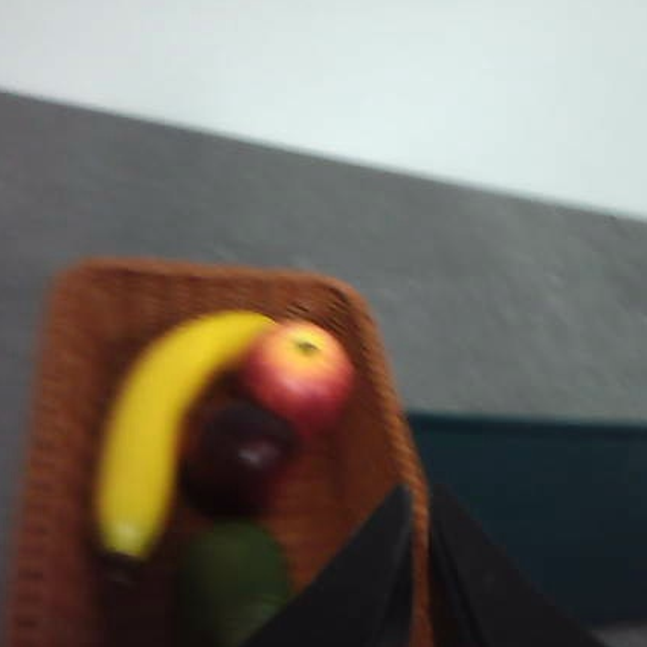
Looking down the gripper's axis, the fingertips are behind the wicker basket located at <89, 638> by 0.146m.
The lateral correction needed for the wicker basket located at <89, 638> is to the left.
